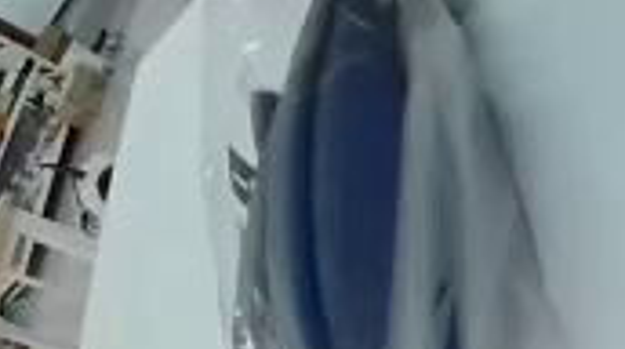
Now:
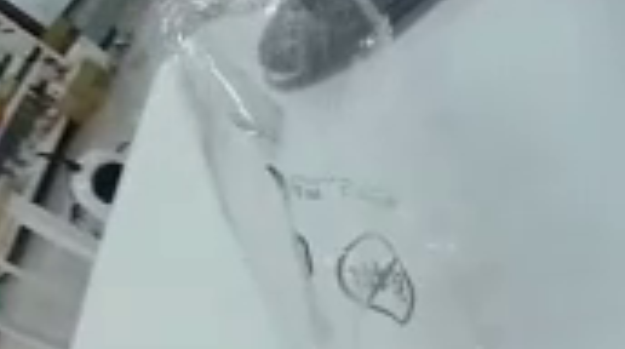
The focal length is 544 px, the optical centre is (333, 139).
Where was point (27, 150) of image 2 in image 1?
[33, 163]
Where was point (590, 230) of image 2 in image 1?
[612, 189]
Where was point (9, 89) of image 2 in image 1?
[6, 103]
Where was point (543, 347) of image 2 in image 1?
[569, 334]
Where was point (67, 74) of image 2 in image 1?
[62, 82]
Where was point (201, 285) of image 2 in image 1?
[193, 287]
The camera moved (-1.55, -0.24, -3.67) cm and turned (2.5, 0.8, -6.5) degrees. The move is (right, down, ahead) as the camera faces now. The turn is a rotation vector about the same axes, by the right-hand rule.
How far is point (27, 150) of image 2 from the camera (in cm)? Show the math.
Same point in image 1: (33, 163)
Lens distortion: too large to triangulate
Estimated depth ≈ 420.3 cm
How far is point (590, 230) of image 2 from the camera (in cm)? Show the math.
Same point in image 1: (612, 189)
Lens distortion: too large to triangulate
Estimated depth ≈ 21.5 cm
